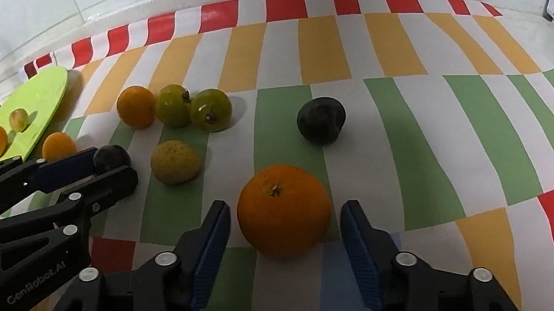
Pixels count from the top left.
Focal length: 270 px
A straight line from the orange at (284, 207) to the dark fruit at (321, 117) would be 61 millimeters long.
The true width of the orange at (284, 207) is 39 millimeters.
The physical width of the dark fruit at (321, 117) comes out to 26 millimeters.
In the depth comparison of the dark fruit at (321, 117) and the orange at (284, 207), the closer one is the orange.
